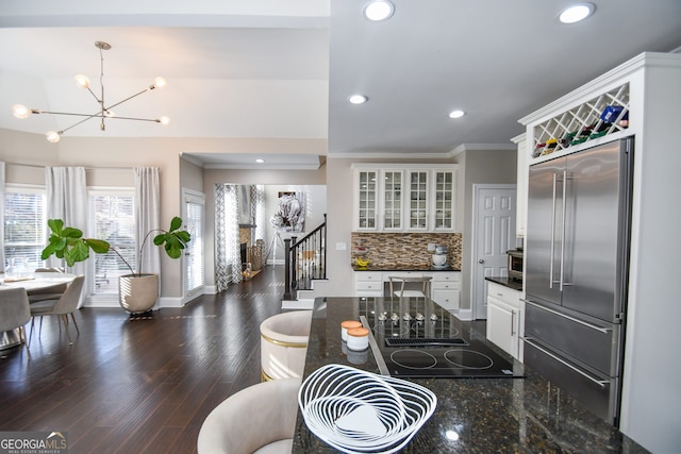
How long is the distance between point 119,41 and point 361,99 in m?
2.71

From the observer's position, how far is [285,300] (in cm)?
539

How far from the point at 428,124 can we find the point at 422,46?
1753mm

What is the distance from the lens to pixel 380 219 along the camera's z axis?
5031mm

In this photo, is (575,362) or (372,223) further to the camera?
(372,223)

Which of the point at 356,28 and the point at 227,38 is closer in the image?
the point at 356,28

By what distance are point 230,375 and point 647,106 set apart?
3737mm

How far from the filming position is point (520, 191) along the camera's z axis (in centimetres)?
323

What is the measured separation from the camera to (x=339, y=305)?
7.50 feet

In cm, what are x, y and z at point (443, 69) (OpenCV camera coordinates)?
(76, -117, 234)

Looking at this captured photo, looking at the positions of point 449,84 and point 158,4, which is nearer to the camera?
point 158,4

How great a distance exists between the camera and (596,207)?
1953 millimetres

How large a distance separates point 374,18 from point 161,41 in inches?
110

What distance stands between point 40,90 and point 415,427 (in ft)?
21.0

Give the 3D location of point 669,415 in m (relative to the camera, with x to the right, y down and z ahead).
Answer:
(1.90, 1.09, 1.82)

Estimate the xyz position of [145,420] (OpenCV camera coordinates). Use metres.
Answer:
(-1.47, 1.45, 2.37)

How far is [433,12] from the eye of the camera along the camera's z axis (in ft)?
5.55

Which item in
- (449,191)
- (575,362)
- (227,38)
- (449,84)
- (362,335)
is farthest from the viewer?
(449,191)

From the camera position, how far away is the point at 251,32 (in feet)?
10.4

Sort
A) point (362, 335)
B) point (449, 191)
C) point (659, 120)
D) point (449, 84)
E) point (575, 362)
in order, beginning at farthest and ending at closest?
point (449, 191) → point (449, 84) → point (575, 362) → point (659, 120) → point (362, 335)

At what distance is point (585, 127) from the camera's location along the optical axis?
215cm

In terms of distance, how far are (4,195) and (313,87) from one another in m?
5.01

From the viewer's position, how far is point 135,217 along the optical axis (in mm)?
5316
